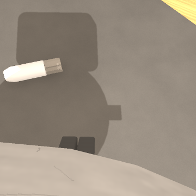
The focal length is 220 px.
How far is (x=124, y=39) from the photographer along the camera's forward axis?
226 mm

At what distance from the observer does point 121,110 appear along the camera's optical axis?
8.03 inches

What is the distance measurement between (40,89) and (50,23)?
0.073 meters

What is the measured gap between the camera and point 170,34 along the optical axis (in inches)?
9.15

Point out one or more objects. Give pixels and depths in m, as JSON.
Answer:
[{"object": "plug", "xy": [32, 70], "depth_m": 0.194}]

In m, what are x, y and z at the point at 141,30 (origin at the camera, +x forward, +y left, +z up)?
(0.231, -0.047, 0.073)

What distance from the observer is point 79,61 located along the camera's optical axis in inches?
8.48

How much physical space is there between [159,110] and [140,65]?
0.049m

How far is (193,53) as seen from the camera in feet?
0.747

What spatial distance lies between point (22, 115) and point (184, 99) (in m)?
0.156

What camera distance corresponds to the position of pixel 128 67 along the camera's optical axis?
217 millimetres

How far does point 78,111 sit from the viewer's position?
20.1cm

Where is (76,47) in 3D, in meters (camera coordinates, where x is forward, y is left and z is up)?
(0.219, 0.022, 0.051)

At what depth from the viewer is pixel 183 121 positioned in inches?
8.08

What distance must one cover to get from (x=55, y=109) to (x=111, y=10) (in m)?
0.124
